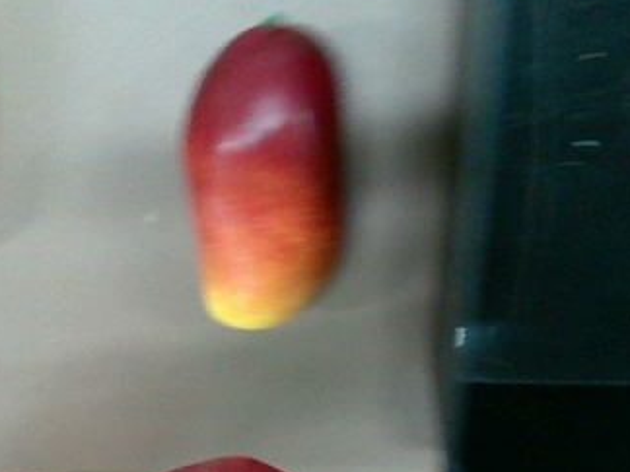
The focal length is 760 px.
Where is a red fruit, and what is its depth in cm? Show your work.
Position in the image: (261, 127)
Opposite edges: (259, 26), (267, 327)
Apparent size = √((267 − 259)² + (327 − 26)²) = 301 px
Actual size ≈ 11.5 cm
Distance from the camera = focal length × actual size / apparent size = 760 × 11.5 / 301 = 29.0 cm
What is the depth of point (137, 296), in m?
0.353
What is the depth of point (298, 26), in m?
0.301
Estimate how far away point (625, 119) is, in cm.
31.0
